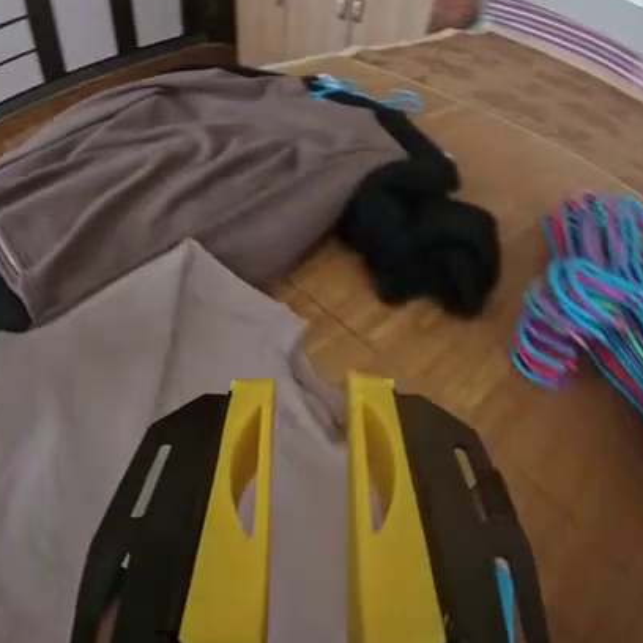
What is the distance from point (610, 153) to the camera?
1098 mm

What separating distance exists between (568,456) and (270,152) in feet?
2.231

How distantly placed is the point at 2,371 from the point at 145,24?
375.8 centimetres

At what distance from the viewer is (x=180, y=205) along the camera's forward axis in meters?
0.663

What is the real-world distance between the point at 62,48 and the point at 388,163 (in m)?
3.369

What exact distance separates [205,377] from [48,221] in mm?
405

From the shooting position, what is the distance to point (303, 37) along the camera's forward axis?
2.241 meters

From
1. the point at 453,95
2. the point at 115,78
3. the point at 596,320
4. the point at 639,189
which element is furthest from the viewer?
the point at 115,78

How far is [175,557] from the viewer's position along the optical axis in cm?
6.5

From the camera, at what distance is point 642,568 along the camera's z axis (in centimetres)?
37.8

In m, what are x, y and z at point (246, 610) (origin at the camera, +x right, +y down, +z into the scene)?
(-0.012, 0.045, 0.058)

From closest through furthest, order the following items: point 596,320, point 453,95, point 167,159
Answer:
point 596,320 < point 167,159 < point 453,95

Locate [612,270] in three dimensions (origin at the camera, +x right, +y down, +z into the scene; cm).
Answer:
(37.5, -7.7, 50.3)

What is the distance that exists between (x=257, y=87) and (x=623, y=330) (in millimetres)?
875

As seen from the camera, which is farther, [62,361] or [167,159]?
[167,159]

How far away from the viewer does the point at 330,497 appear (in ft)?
1.307

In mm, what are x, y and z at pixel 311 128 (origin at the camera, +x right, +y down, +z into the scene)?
(-18, -370, 811)

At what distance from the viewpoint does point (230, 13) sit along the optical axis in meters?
3.211

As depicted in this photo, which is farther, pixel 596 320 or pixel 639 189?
pixel 639 189

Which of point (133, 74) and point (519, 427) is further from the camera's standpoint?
point (133, 74)

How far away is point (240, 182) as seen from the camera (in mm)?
716

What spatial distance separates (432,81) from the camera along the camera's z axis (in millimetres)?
1272

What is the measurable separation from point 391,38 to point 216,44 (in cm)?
235.0
